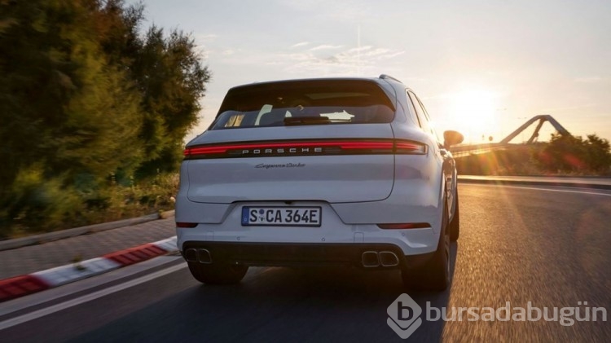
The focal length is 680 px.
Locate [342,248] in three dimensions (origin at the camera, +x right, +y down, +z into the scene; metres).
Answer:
(0.25, 0.52, 4.60)

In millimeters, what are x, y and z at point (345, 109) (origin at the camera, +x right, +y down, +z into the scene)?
(304, -467, 5137)

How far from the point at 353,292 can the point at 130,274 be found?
7.36 ft

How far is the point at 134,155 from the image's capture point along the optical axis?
41.5ft

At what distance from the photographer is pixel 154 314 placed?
4.75 m

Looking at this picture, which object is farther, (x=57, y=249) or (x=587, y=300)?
(x=57, y=249)

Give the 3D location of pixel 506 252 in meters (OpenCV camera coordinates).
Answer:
(2.17, 0.88, 7.35)

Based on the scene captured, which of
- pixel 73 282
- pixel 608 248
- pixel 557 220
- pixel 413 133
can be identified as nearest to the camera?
pixel 413 133

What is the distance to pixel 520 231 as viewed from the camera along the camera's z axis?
9.22 m

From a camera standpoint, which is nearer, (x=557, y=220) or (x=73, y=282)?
(x=73, y=282)

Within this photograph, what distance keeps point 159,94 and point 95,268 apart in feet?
39.2

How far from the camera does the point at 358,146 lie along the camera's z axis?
4656mm

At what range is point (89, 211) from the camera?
1088cm

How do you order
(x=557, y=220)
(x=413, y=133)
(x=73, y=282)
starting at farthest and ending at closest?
1. (x=557, y=220)
2. (x=73, y=282)
3. (x=413, y=133)

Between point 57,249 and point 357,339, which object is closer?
point 357,339

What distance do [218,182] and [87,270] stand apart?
2.18 meters

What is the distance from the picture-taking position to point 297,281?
590cm

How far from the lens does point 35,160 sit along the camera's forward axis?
9.83m

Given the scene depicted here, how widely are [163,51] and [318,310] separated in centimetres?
1518

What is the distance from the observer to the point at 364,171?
182 inches

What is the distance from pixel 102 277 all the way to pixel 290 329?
2.68 meters

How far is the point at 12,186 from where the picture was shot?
9570 millimetres

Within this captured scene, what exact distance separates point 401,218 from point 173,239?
14.3 ft
